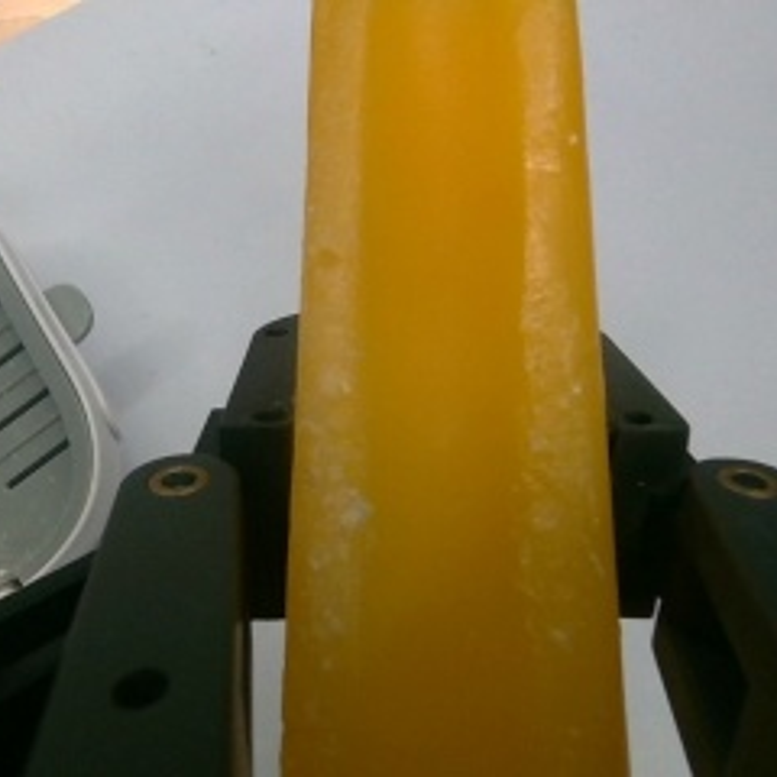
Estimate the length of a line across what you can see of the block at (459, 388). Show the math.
Real size ≈ 3.3 cm
Edge pixels: (299, 388), (603, 388)
Apparent size = 603 − 299 = 304 px
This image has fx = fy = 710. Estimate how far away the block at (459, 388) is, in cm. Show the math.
Distance = focal length × real size / apparent size = 710 × 3.3 / 304 = 7.7 cm
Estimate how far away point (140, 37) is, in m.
0.290
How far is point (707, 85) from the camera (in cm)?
30.3
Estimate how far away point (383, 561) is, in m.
0.071
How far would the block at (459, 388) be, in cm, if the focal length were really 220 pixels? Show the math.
Distance = focal length × real size / apparent size = 220 × 3.3 / 304 = 2.4 cm
